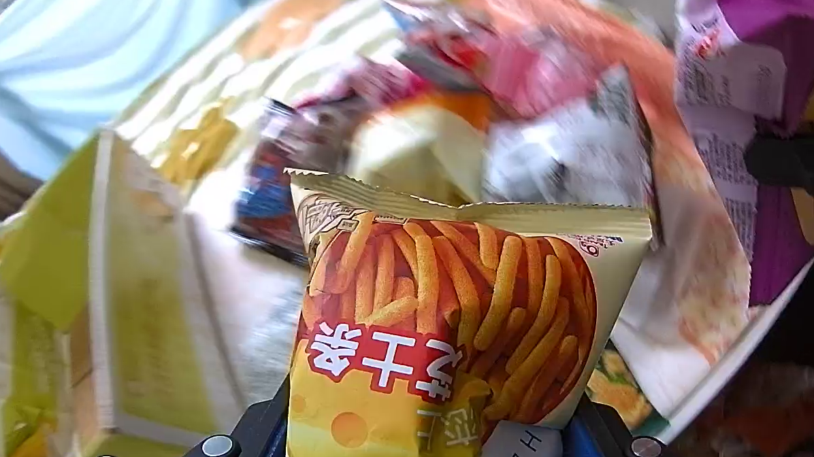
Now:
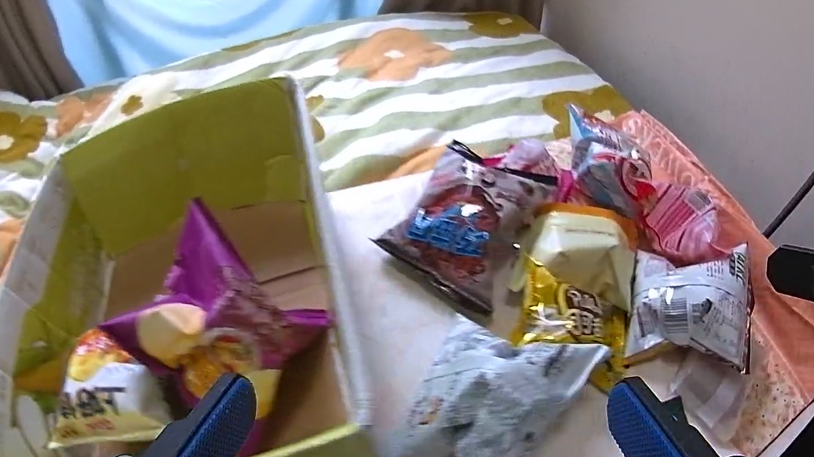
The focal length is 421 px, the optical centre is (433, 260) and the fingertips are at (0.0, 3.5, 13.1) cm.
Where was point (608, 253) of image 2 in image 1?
[429, 150]
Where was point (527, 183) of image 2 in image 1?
[326, 113]
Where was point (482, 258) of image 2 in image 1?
[291, 211]
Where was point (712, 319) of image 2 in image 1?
[578, 186]
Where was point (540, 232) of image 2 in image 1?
[354, 158]
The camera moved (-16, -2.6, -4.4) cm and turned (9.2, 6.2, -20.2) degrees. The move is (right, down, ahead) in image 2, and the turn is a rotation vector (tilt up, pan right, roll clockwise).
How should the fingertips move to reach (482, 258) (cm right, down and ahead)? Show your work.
Same point in image 1: (291, 211)
Lens distortion: small
Without the rotation = (291, 211) rotated by (-9.2, -6.2, 20.2) degrees = (257, 222)
Parallax in x = 257 - 482 = -225 px
Pixels from centre = 257 - 433 = -176 px
Depth = (focal length * move right - pixels from centre * move ahead) / parallax = (421 * (-16) - (-176) * (-4.4)) / (-225) = (-6736 - 774.4) / (-225) = -7510.4 / (-225) = 33.4 cm
Right of the camera = (x - centre x) * depth / focal length = (482 - 433) * 33.4 / 421 = 3.9 cm
Down from the camera = (y - centre y) * depth / focal length = (258 - 260) * 33.4 / 421 = -0.2 cm
From the fingertips = (right, down, depth) - fingertips = (3.9, -0.2, 33.4) - (0.0, 3.5, 13.1) = (3.9, -3.7, 20.3) cm
Between the fingers? no
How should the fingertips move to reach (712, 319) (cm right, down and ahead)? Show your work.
Same point in image 1: (578, 186)
Lens distortion: too large to triangulate
Depth ~ 27.7 cm
Right of the camera ~ 22.0 cm
Down from the camera ~ 4.7 cm
From the fingertips = (right, down, depth) - fingertips = (22.0, 4.7, 27.7) - (0.0, 3.5, 13.1) = (22.0, 1.2, 14.6) cm
Between the fingers? no
